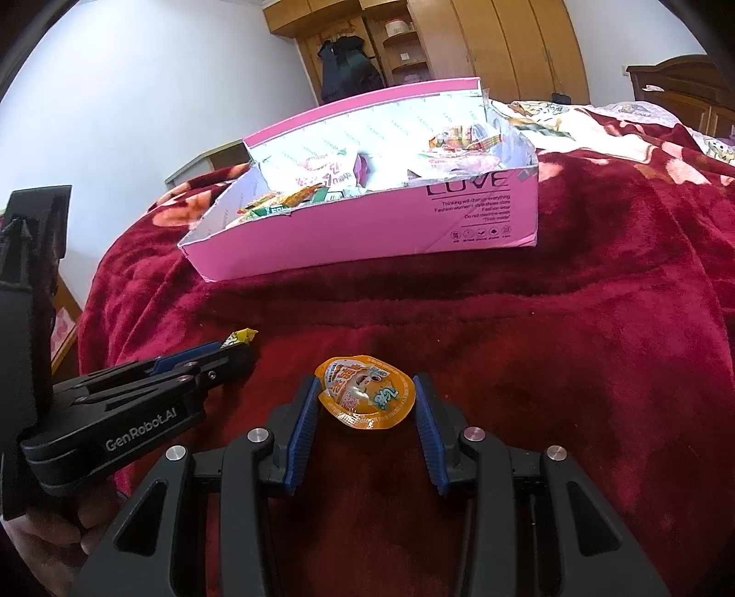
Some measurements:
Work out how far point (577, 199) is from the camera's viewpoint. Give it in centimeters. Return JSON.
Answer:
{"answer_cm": 15.3}
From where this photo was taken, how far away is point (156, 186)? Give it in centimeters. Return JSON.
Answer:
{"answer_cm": 117.5}
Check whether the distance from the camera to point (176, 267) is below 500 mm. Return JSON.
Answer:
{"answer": true}
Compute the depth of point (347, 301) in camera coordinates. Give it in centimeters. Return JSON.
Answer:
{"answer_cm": 18.0}
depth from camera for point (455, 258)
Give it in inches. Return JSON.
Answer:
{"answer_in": 6.4}
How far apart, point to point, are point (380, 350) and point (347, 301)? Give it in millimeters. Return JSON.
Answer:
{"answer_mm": 47}
